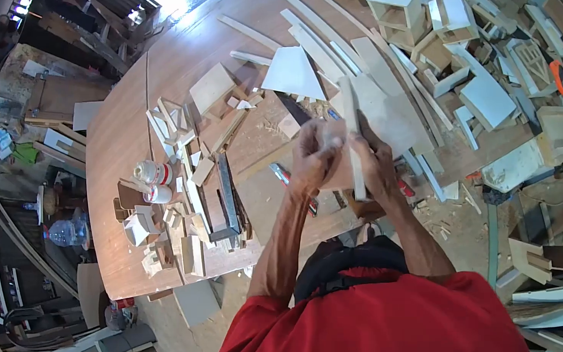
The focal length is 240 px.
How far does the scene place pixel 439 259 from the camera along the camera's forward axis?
11.78 inches

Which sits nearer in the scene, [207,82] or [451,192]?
[207,82]

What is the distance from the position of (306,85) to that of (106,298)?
2.641 metres

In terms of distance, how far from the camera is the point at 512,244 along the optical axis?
0.858 m

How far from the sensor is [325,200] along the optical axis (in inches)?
22.11

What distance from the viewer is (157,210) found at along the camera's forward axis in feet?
2.641

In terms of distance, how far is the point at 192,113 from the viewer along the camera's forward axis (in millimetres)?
794

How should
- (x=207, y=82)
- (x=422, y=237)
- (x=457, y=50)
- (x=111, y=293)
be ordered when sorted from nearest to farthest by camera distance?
(x=422, y=237) → (x=457, y=50) → (x=207, y=82) → (x=111, y=293)

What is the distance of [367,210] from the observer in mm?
528

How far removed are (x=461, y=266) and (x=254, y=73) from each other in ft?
4.761

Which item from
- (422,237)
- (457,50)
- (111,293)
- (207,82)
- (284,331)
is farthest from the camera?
(111,293)

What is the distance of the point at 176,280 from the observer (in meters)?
0.737

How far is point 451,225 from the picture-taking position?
1075 millimetres

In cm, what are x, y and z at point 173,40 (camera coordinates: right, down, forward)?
(-55.9, -69.4, 96.4)

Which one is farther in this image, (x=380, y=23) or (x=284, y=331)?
(x=380, y=23)

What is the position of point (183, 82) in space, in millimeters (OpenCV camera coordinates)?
(-402, -382, 848)

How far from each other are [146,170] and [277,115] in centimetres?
46.4

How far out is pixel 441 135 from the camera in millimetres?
484

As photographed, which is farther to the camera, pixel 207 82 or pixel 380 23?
pixel 207 82

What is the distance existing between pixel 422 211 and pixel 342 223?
83.8 centimetres

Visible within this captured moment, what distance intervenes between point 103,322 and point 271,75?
2.880 m

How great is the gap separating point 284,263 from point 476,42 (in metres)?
0.751

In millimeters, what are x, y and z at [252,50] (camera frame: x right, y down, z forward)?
(-104, -439, 732)
